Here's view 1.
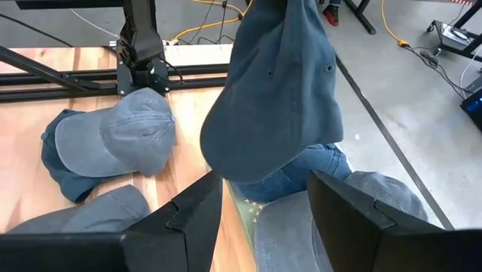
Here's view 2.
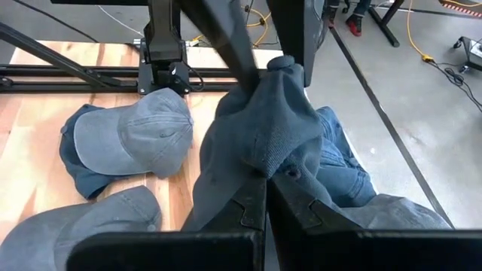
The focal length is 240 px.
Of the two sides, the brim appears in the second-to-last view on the left.
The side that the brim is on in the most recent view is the left.
